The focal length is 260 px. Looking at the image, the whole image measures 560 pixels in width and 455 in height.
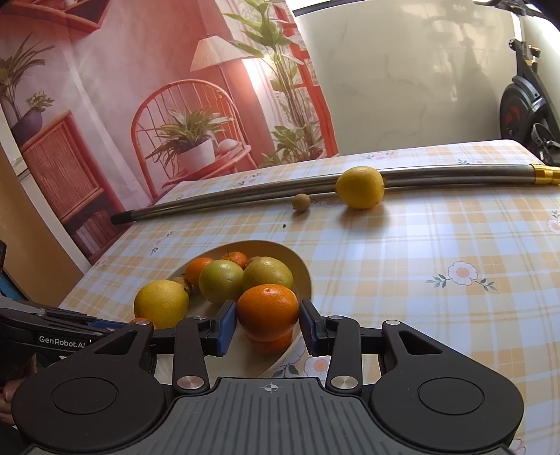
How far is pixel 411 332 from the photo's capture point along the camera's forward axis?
0.078m

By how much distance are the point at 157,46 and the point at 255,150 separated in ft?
1.889

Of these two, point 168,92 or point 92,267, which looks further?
point 168,92

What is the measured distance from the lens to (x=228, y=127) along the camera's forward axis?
35.69 inches

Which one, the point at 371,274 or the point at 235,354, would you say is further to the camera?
the point at 371,274

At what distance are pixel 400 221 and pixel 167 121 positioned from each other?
0.795m

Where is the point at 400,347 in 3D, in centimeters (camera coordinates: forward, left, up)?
(7.0, -4.2, -3.2)

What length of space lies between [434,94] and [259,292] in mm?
1460

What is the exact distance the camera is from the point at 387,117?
3.843 feet

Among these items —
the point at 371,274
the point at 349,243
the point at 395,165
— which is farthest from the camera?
the point at 395,165

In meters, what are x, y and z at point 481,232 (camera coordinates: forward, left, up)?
(0.216, -0.234, 0.013)

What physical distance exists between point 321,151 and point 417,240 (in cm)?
105.6

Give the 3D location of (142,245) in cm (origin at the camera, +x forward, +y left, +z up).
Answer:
(49.3, 25.5, 0.0)

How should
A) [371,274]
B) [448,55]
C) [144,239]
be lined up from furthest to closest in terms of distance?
[448,55], [144,239], [371,274]

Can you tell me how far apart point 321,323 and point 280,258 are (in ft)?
0.591

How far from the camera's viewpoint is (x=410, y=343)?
76 mm

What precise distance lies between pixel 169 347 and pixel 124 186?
827mm

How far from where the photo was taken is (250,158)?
1.004 metres

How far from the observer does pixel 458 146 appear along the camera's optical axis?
38.2 cm

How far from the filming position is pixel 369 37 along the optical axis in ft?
3.047

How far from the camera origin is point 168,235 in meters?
0.485

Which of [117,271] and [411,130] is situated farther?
[411,130]

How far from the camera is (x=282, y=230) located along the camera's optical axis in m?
0.358
